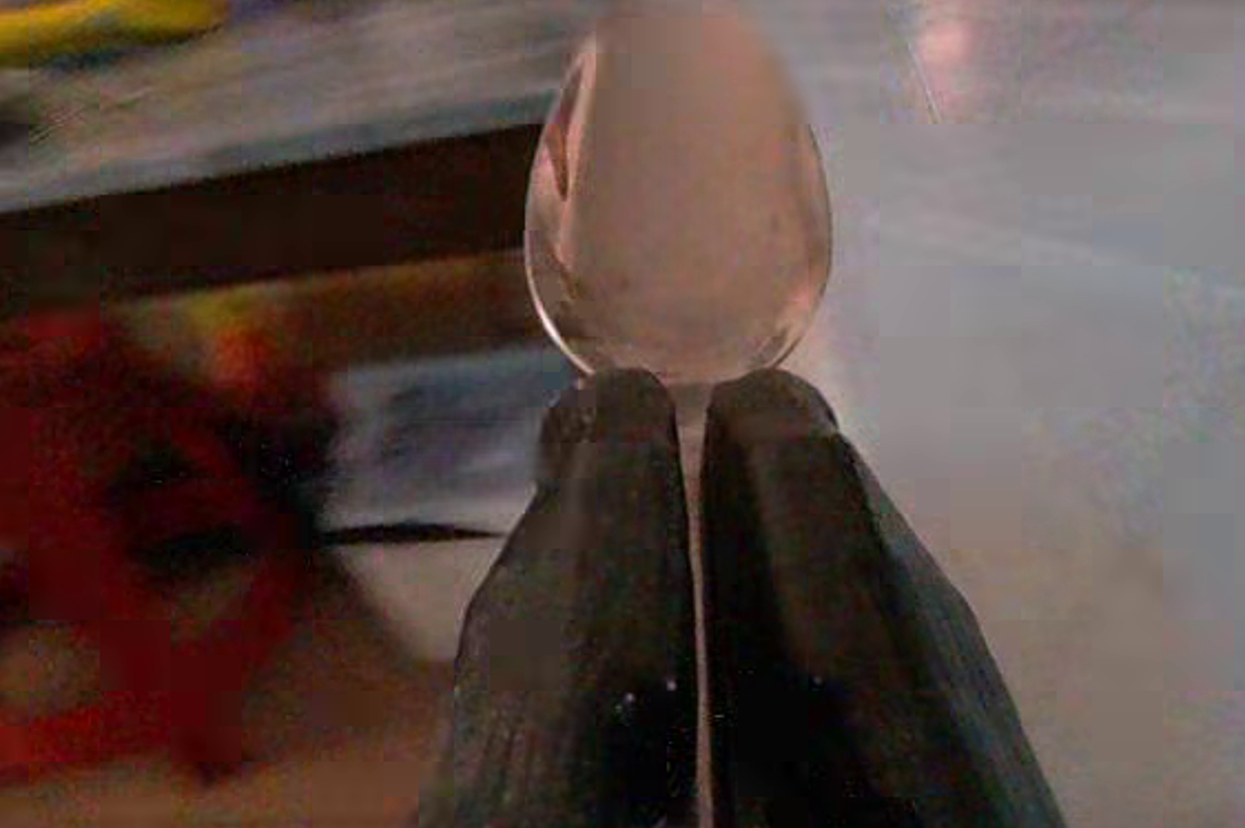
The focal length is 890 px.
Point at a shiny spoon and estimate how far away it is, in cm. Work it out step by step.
Location: (678, 184)
Edge pixels: (530, 277), (783, 356)
Apparent size = √((783 − 530)² + (356 − 277)²) = 265 px
Physical size ≈ 3.9 cm
Distance from the camera = focal length × physical size / apparent size = 890 × 3.9 / 265 = 13.1 cm
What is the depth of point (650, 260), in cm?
12.7
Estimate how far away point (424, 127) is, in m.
0.464
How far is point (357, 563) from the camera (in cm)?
97.3
